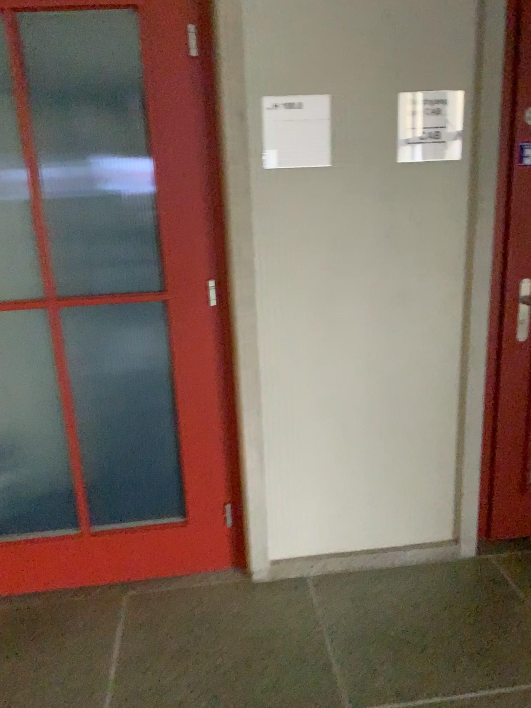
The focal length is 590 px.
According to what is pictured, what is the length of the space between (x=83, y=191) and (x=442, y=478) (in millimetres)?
1651

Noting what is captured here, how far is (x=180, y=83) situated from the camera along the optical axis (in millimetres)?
1828

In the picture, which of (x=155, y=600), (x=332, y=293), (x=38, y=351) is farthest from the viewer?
(x=38, y=351)

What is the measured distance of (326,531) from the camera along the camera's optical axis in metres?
2.24

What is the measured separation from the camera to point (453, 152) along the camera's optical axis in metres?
1.92

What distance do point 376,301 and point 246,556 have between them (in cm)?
108

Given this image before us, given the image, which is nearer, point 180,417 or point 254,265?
point 254,265

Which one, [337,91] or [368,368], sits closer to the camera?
[337,91]

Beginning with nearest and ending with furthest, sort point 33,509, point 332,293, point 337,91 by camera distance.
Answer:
point 337,91 < point 332,293 < point 33,509

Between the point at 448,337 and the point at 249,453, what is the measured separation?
2.69 ft

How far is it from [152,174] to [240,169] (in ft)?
0.96

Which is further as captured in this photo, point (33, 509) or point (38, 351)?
point (38, 351)

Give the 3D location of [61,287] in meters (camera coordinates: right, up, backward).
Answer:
(-0.70, 0.20, -2.03)

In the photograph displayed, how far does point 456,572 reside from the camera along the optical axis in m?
2.22

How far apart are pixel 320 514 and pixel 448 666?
647 millimetres

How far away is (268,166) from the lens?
6.12ft

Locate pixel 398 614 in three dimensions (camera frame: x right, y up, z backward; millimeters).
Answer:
(460, -920, -2020)

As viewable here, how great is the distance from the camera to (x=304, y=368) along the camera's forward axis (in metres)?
2.06

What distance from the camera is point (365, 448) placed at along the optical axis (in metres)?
2.17

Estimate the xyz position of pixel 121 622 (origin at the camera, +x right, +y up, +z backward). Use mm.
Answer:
(-496, -960, -2045)

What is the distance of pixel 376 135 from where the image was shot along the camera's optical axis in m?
1.88

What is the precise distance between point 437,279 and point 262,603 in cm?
130

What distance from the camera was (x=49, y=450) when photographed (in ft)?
9.63
